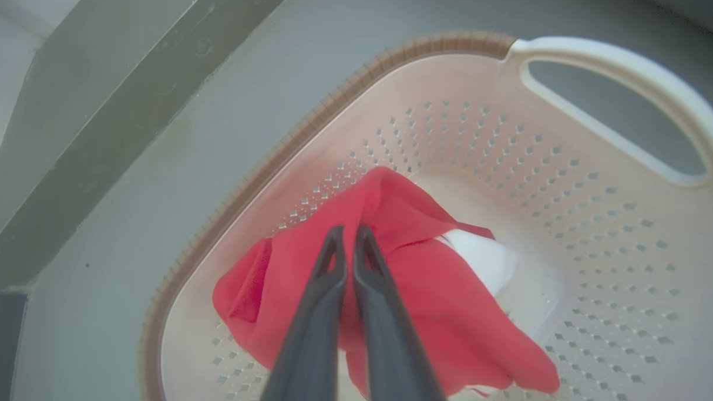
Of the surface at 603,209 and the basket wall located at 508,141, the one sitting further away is the basket wall located at 508,141.
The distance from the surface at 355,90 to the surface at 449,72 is 6.1cm.
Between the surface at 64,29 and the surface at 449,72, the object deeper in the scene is the surface at 64,29.
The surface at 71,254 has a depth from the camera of 43.3cm.
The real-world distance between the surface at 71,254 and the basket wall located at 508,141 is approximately 62.7cm.
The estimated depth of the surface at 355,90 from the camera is 19.1cm.
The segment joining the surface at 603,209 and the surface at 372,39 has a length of 32.5cm.
